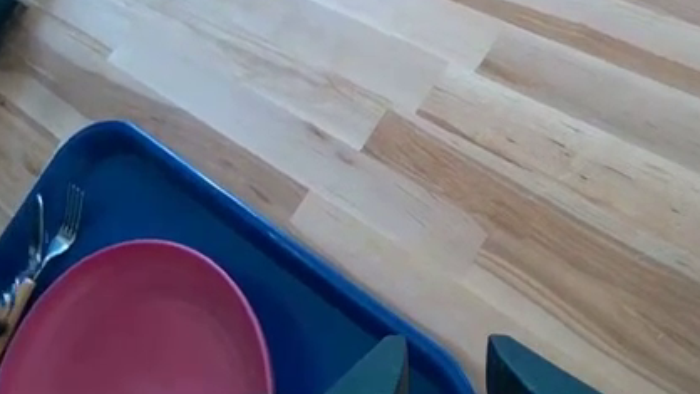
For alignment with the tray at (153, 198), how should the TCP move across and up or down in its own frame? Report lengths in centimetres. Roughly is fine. Left by 22 centimetres, then down by 6 centimetres
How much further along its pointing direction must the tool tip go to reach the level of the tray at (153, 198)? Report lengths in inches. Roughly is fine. 14 inches
